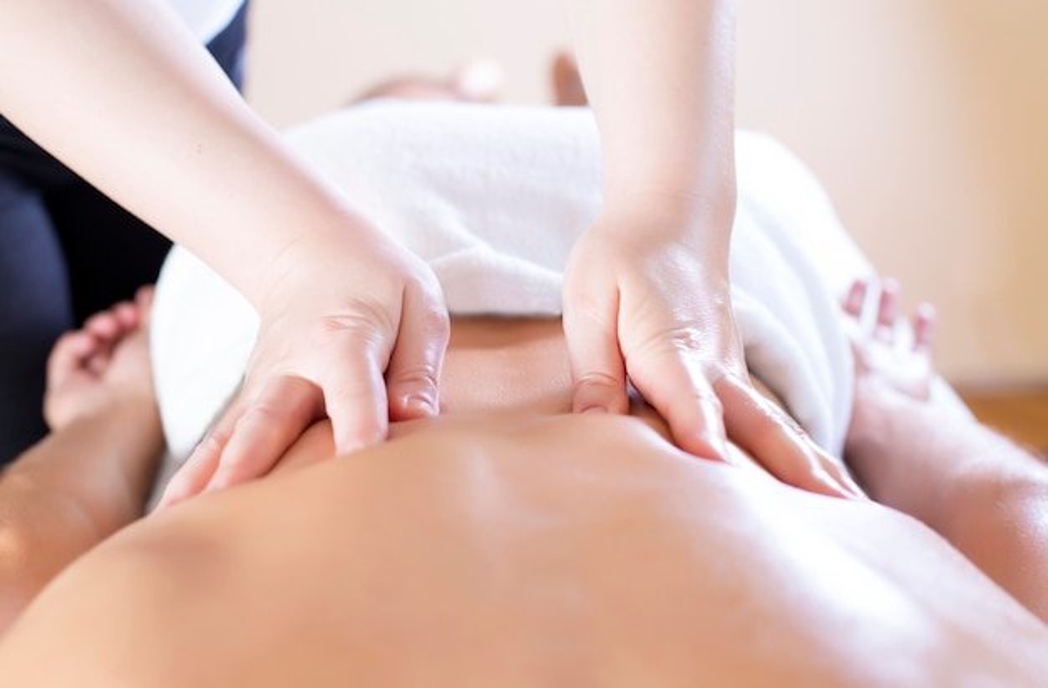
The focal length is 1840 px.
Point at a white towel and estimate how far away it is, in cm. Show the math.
Location: (524, 243)
Endpoints: (178, 248), (866, 263)
Apparent size = sqrt((866 - 178)**2 + (263 - 248)**2) = 688 px
Actual size ~ 44.0 cm
Distance = focal length * actual size / apparent size = 1840 * 44.0 / 688 = 117.7 cm
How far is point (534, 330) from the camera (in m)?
1.087
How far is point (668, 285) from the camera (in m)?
0.952
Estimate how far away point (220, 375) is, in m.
1.116
